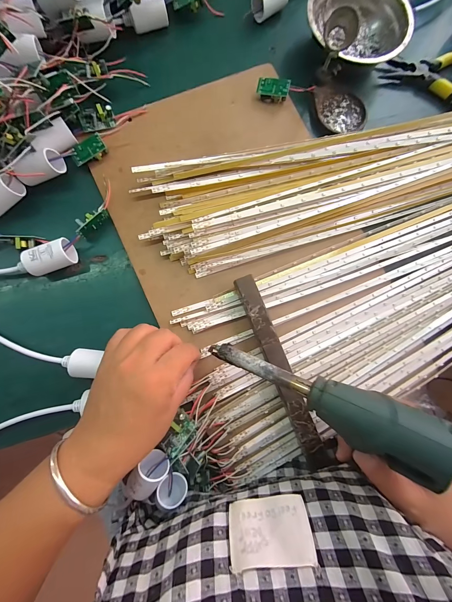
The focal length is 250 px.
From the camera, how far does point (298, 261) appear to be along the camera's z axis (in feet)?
0.967

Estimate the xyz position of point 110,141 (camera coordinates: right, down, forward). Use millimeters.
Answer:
(-136, -188, 299)

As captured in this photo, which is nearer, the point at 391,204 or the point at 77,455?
the point at 77,455

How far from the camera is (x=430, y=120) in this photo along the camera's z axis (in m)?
0.312

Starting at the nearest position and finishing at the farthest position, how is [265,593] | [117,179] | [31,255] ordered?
[265,593] < [31,255] < [117,179]

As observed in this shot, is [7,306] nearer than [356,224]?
Yes

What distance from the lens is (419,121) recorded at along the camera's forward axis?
0.312 m

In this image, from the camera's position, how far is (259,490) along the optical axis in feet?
0.690

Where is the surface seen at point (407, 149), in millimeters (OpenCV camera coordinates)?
(217, -182, 303)

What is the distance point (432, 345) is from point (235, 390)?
0.232 m

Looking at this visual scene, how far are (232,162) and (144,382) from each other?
0.249 meters

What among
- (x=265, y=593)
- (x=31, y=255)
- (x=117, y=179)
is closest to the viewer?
(x=265, y=593)

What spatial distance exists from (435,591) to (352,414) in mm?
95

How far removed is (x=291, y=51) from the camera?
12.92 inches

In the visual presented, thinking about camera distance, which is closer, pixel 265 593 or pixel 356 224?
pixel 265 593

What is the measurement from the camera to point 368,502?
7.29 inches

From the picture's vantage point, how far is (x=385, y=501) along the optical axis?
18.5cm

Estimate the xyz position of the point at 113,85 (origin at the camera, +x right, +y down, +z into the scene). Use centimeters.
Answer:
(-13.3, -25.5, 30.0)

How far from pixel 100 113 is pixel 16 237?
0.169 meters

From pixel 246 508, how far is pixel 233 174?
0.323 metres

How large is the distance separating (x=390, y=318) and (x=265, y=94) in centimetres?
31.1

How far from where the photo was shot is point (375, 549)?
16.0cm

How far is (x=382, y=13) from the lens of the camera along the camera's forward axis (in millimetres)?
320
